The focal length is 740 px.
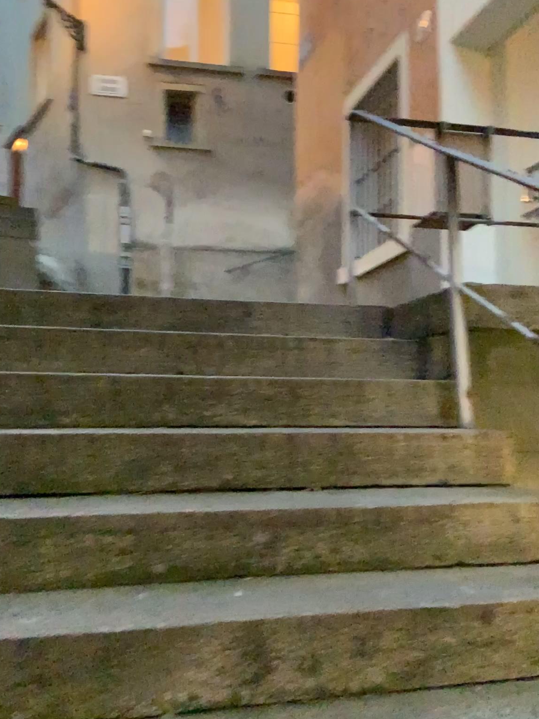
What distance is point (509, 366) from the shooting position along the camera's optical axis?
8.71 feet

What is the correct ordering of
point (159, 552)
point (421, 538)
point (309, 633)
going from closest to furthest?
point (309, 633), point (159, 552), point (421, 538)

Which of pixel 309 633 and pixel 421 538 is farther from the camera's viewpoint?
pixel 421 538

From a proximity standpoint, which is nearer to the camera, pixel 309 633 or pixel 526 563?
pixel 309 633

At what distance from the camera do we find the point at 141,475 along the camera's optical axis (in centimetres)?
199

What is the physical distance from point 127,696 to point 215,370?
1422 millimetres

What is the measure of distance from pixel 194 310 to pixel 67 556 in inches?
59.8

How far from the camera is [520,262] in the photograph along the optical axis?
4.44m

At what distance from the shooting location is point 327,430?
2.20 meters

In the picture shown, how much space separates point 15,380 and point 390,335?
1.41 m

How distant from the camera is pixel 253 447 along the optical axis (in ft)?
6.87

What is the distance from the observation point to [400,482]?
7.08ft

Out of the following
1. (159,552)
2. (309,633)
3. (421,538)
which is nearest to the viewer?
(309,633)

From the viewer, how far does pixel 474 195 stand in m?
4.54

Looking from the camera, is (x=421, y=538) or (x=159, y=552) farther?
(x=421, y=538)

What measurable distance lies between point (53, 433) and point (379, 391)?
118 centimetres

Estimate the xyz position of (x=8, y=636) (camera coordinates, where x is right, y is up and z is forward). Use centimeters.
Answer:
(-46, -48, 128)

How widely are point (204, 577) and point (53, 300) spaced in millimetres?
1656

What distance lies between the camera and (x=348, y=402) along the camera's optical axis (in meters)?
2.53

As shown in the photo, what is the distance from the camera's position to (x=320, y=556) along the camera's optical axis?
1.77 m

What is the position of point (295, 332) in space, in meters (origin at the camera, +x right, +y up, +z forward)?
(0.10, 0.11, 2.92)

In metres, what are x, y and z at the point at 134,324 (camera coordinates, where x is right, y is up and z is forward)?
(-0.51, 0.13, 2.81)

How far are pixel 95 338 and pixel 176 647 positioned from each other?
1.50 metres
